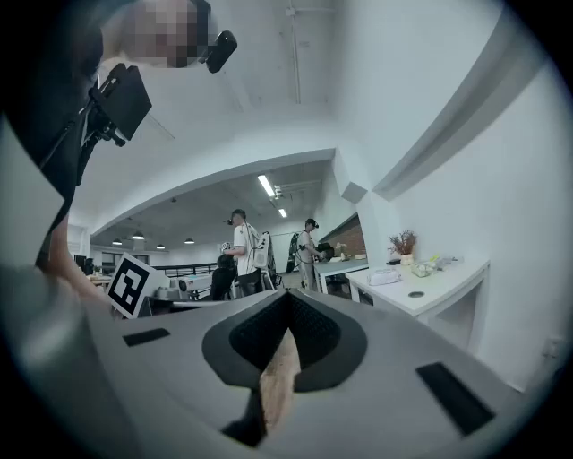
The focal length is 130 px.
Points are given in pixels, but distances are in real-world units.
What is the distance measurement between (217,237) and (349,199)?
15.429 feet

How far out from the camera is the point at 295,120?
62.63 inches

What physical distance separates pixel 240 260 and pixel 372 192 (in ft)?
5.227

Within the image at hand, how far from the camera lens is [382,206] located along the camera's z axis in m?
1.157

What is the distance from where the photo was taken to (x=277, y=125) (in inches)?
63.48

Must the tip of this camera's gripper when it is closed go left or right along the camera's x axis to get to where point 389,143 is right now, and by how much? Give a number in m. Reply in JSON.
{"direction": "right", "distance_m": 0.731}

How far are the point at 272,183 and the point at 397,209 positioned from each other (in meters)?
3.267

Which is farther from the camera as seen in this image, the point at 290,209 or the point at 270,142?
the point at 290,209

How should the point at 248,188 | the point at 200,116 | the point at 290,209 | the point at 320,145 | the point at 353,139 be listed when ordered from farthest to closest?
the point at 290,209 > the point at 248,188 > the point at 200,116 > the point at 320,145 > the point at 353,139

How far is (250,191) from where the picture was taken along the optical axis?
13.517ft

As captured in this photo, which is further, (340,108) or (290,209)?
(290,209)

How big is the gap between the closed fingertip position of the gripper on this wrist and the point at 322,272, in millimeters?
1613

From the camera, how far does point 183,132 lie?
1866 mm

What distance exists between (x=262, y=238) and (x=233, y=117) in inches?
77.47

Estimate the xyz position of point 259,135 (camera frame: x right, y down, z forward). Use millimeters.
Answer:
(-397, -1224, 1619)

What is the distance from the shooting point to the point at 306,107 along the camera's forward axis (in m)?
1.619

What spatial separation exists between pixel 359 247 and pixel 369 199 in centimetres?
115.4

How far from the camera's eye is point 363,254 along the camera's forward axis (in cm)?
196.1

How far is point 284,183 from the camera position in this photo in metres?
3.855

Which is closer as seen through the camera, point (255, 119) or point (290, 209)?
point (255, 119)

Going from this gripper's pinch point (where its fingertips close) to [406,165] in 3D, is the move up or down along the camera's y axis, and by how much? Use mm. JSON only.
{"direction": "up", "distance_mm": 500}

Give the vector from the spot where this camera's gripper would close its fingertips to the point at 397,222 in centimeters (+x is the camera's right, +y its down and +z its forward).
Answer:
(102.6, -8.9, 97.7)

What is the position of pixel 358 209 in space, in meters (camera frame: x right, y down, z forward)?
(0.835, -0.207, 1.518)

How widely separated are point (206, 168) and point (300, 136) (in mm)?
1333

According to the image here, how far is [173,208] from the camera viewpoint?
12.002 ft

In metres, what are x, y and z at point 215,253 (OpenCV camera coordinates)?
(-2.638, 0.959, 4.512)

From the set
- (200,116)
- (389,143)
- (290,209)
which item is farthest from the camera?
(290,209)
